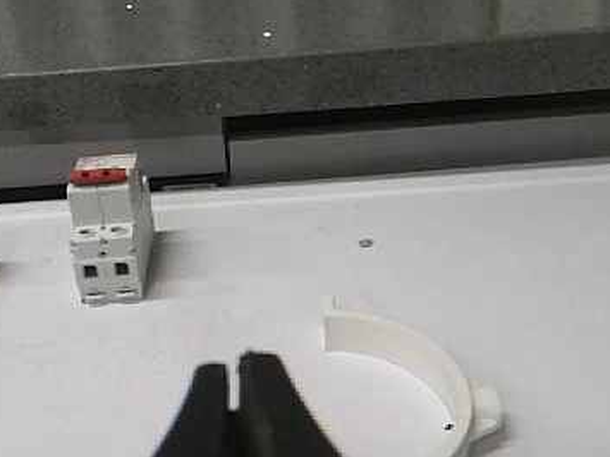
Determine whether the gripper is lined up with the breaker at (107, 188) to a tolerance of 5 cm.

No.

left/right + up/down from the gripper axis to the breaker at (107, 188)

7.3 cm left, 8.9 cm down.

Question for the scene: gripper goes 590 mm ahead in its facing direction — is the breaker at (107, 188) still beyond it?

No.

